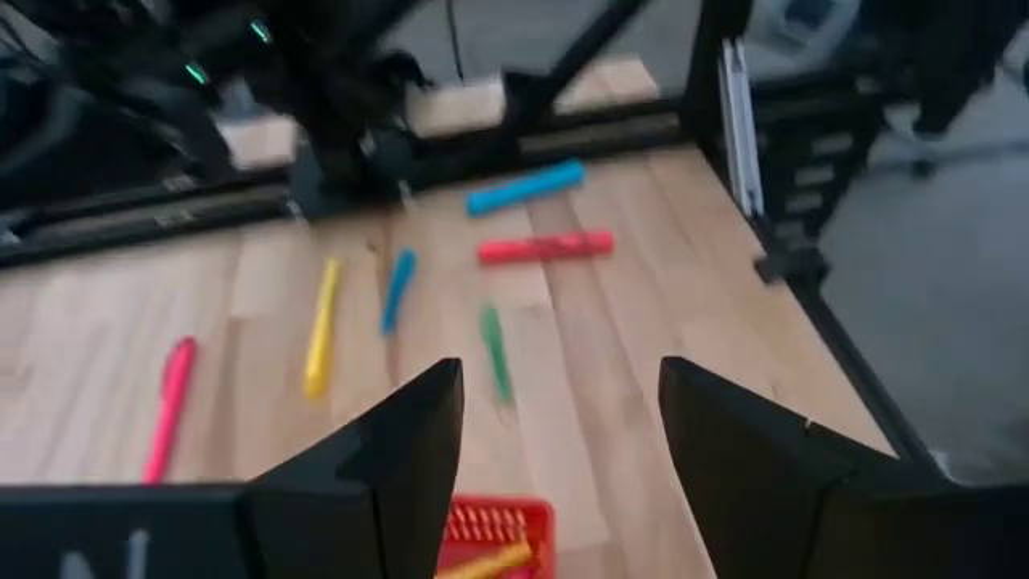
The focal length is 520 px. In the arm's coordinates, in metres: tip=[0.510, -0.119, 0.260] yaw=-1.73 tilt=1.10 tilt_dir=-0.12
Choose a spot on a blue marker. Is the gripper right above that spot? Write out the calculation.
Blue marker: at (566, 174)
Where the gripper would land: below the picture
Offset right in the picture ≈ 0.020 m
Offset up in the picture ≈ 0.379 m
Picture right, in the arm's axes = (cos(yaw), sin(yaw)) = (cos(-1.73), sin(-1.73)) = (-0.159, -0.987)
Picture up, in the arm's axes = (-sin(yaw), cos(yaw)) = (0.987, -0.159)
Move = offset right × picture right + offset up × picture up = 0.020 × (-0.159, -0.987) + 0.379 × (0.987, -0.159) = (0.371, -0.080) m
New position = tip + move = (0.510, -0.119) + (0.371, -0.080) = (0.881, -0.199) m
Length of the move = √(0.371² + (-0.080)²) = 0.380 m
Lined up (within 0.02 m)? 0.380 ≥ 0.02, so no
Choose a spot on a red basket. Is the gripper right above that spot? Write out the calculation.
Red basket: at (491, 521)
Where the gripper would land: below the picture
Offset right in the picture ≈ -0.042 m
Offset up in the picture ≈ 0.049 m
Picture right, in the arm's axes = (cos(yaw), sin(yaw)) = (cos(-1.73), sin(-1.73)) = (-0.159, -0.987)
Picture up, in the arm's axes = (-sin(yaw), cos(yaw)) = (0.987, -0.159)
Move = offset right × picture right + offset up × picture up = -0.042 × (-0.159, -0.987) + 0.049 × (0.987, -0.159) = (0.055, 0.034) m
New position = tip + move = (0.510, -0.119) + (0.055, 0.034) = (0.565, -0.085) m
Length of the move = √(0.055² + 0.034²) = 0.065 m
Lined up (within 0.02 m)? 0.065 ≥ 0.02, so no
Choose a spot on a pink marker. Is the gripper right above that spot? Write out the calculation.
Pink marker: at (184, 353)
Where the gripper would land: below the picture
Offset right in the picture ≈ -0.303 m
Offset up in the picture ≈ 0.191 m
Picture right, in the arm's axes = (cos(yaw), sin(yaw)) = (cos(-1.73), sin(-1.73)) = (-0.159, -0.987)
Picture up, in the arm's axes = (-sin(yaw), cos(yaw)) = (0.987, -0.159)
Move = offset right × picture right + offset up × picture up = -0.303 × (-0.159, -0.987) + 0.191 × (0.987, -0.159) = (0.237, 0.269) m
New position = tip + move = (0.510, -0.119) + (0.237, 0.269) = (0.747, 0.150) m
Length of the move = √(0.237² + 0.269²) = 0.359 m
Lined up (within 0.02 m)? 0.359 ≥ 0.02, so no
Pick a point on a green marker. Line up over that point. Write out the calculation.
Green marker: at (491, 319)
Where the gripper would land: below the picture
Offset right in the picture ≈ -0.051 m
Offset up in the picture ≈ 0.219 m
Picture right, in the arm's axes = (cos(yaw), sin(yaw)) = (cos(-1.73), sin(-1.73)) = (-0.159, -0.987)
Picture up, in the arm's axes = (-sin(yaw), cos(yaw)) = (0.987, -0.159)
Move = offset right × picture right + offset up × picture up = -0.051 × (-0.159, -0.987) + 0.219 × (0.987, -0.159) = (0.224, 0.016) m
New position = tip + move = (0.510, -0.119) + (0.224, 0.016) = (0.734, -0.103) m
Length of the move = √(0.224² + 0.016²) = 0.225 m
Lined up before moving (within 0.02 m)? 0.225 ≥ 0.02, so no
